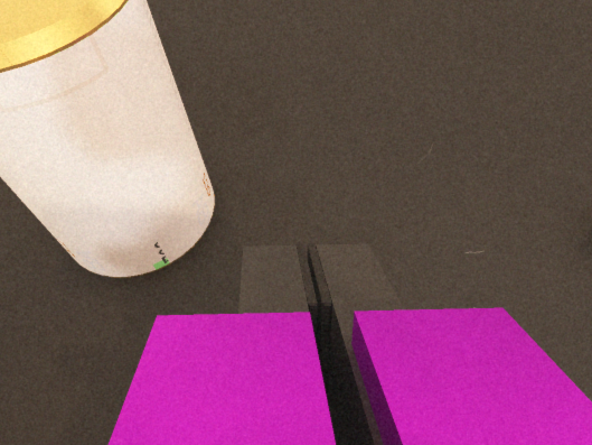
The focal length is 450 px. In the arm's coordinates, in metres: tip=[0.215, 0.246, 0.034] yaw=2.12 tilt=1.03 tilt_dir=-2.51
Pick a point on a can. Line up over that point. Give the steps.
Can: pixel (71, 112)
Where the gripper would land if lowered vertically: (318, 383)
Offset right in the picture ≈ -0.063 m
Offset up in the picture ≈ 0.055 m
Picture right, in the arm's axes = (cos(yaw), sin(yaw)) = (cos(2.12), sin(2.12)) = (-0.522, 0.853)
Picture up, in the arm's axes = (-sin(yaw), cos(yaw)) = (-0.853, -0.522)
Move = offset right · picture right + offset up · picture up = -0.063 · (-0.522, 0.853) + 0.055 · (-0.853, -0.522) = (-0.014, -0.082) m
Target = tip + move = (0.215, 0.246) + (-0.014, -0.082) = (0.201, 0.164) m
Distance to move = √((-0.014)² + (-0.082)²) = 0.083 m
Lined up already (within 0.02 m)? 0.083 ≥ 0.02, so no
